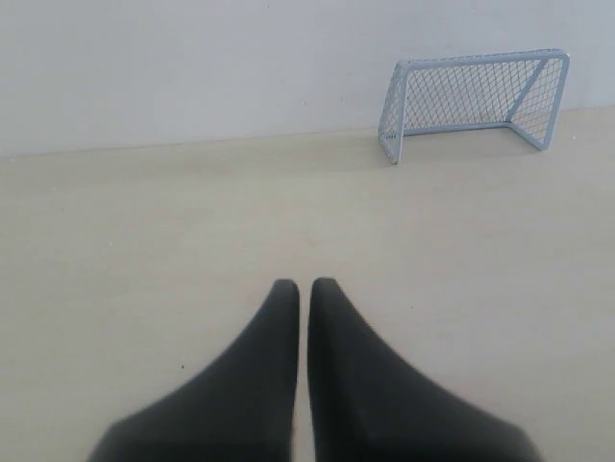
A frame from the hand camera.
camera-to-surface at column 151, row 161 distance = 65.9 centimeters
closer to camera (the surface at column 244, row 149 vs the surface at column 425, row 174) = the surface at column 425, row 174
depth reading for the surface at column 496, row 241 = 45.3 centimeters
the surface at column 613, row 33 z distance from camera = 67.5 centimeters
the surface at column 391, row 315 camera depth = 38.1 centimeters
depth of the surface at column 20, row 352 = 37.6 centimeters
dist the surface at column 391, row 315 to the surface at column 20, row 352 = 29.5 centimeters
